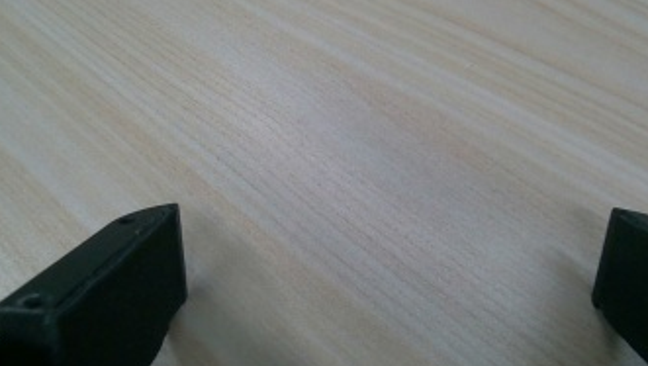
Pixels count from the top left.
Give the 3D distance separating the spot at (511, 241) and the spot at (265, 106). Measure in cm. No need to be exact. Close to 8 centimetres.
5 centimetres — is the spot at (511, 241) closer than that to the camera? no
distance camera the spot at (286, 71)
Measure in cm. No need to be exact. I'd estimate 13 centimetres.
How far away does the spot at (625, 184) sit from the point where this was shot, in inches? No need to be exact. It's roughly 4 inches from the lens.
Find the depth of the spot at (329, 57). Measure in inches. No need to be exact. 5 inches.
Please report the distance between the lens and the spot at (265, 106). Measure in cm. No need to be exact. The spot at (265, 106) sits about 12 centimetres away.
